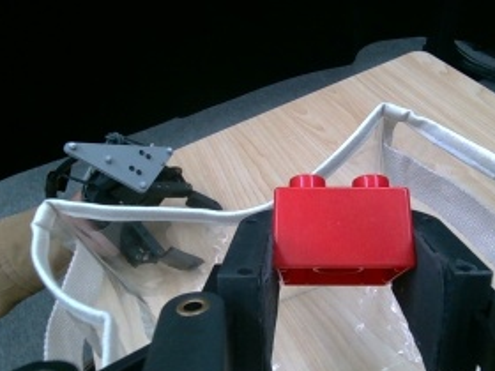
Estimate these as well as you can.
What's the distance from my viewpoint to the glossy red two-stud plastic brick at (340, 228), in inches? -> 3.6 in
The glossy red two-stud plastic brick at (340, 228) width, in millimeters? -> 33 mm
